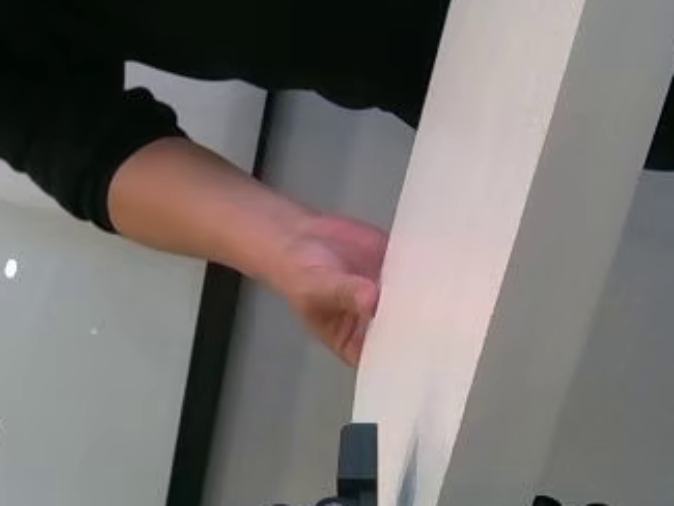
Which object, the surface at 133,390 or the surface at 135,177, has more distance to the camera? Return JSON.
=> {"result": "surface at 133,390"}
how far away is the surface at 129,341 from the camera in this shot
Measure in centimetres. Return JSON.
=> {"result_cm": 125}
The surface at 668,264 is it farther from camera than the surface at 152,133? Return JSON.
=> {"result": true}
